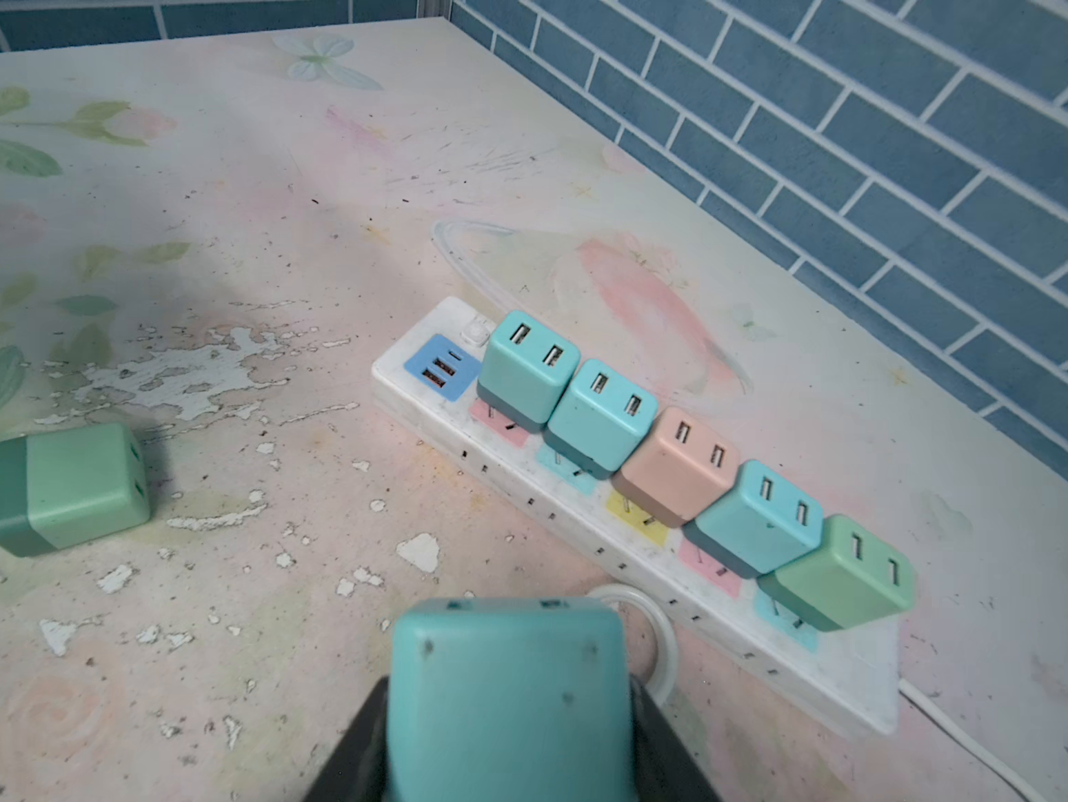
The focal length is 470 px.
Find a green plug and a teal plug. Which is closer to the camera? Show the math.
Green plug: at (65, 481), depth: about 18.6 cm
Teal plug: at (529, 364), depth: about 21.3 cm
Depths: 18.6 < 21.3
Closer: green plug
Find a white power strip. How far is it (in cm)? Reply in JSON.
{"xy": [832, 671], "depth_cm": 22.1}
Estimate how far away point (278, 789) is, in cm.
17.4
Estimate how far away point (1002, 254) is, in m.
0.397
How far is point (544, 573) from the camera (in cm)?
24.4
